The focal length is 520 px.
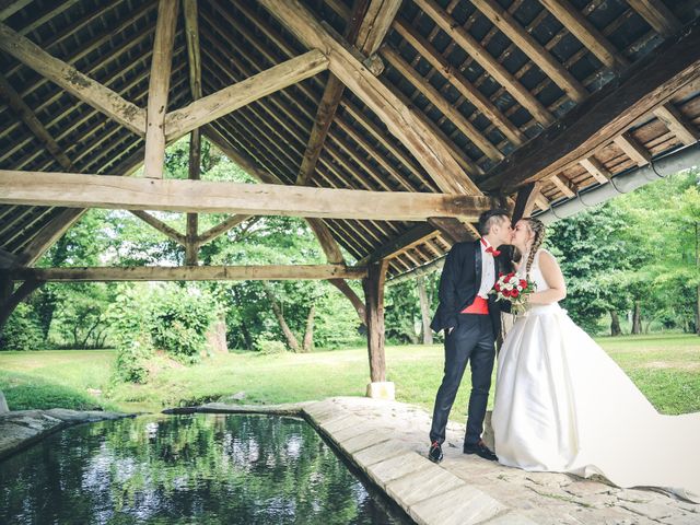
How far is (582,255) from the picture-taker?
2097 cm

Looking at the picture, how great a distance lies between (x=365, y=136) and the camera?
22.4 feet

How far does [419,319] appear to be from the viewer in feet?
99.2

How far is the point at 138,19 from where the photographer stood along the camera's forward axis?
6504 mm

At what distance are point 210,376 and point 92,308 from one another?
9785 mm

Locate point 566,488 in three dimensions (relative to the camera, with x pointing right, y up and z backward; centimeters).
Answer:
(133, -139, -323)

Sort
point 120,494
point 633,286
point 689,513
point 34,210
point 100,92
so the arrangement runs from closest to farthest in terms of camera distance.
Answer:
point 689,513 < point 120,494 < point 100,92 < point 34,210 < point 633,286

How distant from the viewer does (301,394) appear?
11602 millimetres

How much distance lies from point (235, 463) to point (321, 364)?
1051 centimetres

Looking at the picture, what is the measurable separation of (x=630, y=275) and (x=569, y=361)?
17.3 m

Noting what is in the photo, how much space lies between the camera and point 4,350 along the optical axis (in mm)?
18844

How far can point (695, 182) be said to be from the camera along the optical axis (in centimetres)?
2245

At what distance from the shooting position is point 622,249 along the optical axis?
20859mm

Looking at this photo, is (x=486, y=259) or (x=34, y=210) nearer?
(x=486, y=259)

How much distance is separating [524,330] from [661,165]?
67.1 inches

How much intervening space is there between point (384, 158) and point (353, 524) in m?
4.72

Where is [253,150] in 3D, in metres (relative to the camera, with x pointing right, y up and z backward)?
(-1.79, 2.07, -9.67)

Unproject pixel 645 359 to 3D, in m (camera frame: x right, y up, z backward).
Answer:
(6.83, -2.23, -12.07)

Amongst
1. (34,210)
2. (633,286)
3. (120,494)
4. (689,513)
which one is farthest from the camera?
(633,286)

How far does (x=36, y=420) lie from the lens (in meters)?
7.43

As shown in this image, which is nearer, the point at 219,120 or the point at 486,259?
the point at 486,259

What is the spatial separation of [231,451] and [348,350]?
15.3 metres

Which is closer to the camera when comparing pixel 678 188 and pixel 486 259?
pixel 486 259
